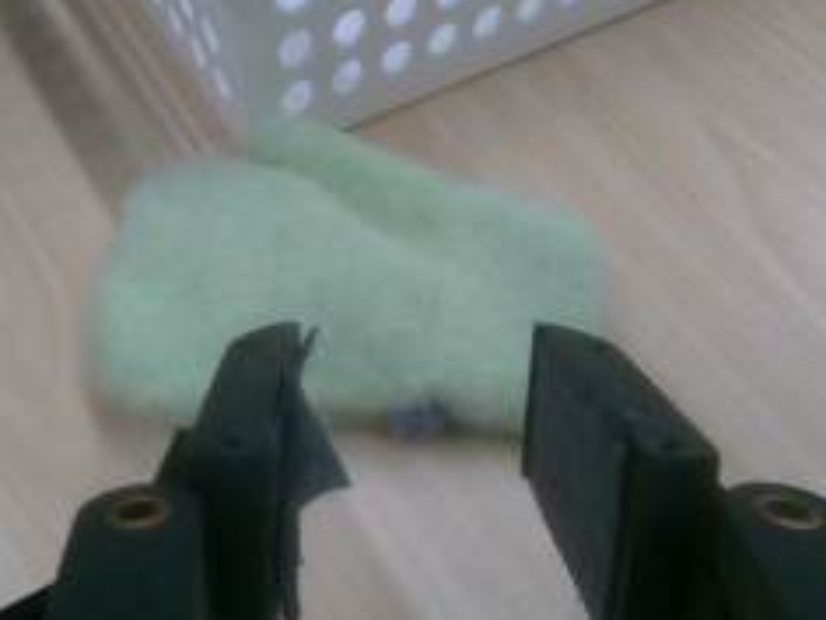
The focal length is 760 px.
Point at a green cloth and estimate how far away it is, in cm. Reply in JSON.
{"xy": [316, 236], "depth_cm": 18.1}
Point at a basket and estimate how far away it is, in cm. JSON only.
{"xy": [334, 12], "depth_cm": 17.8}
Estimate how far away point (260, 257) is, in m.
0.18
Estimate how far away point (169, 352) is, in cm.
17.5
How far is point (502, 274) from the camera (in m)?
0.19
